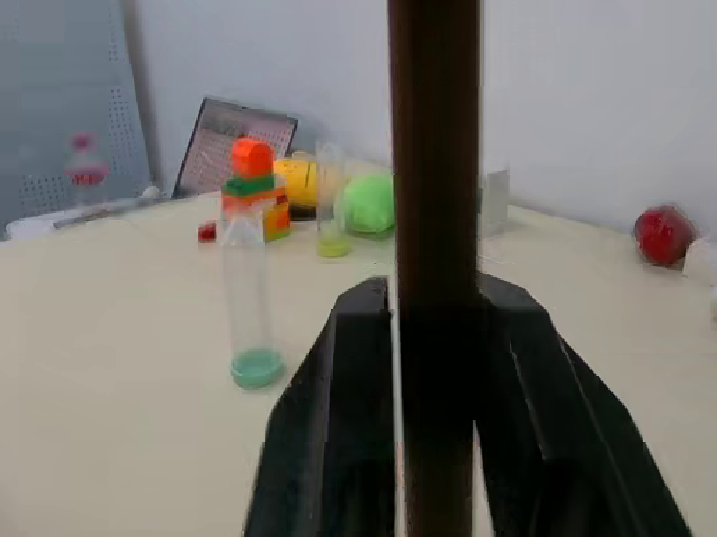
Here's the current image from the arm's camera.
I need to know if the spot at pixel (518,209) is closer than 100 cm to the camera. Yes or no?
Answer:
yes
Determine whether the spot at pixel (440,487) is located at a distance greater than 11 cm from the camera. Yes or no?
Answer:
no
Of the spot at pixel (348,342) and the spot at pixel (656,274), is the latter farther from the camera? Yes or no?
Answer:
yes
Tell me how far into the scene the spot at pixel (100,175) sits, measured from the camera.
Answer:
102.5 cm
